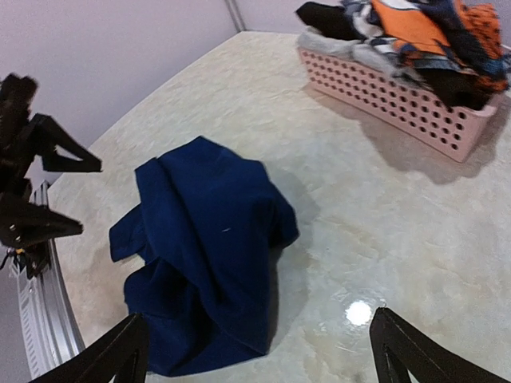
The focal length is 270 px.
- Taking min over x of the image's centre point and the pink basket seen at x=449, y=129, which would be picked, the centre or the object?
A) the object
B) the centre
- B
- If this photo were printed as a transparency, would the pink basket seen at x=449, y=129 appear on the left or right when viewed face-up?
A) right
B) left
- A
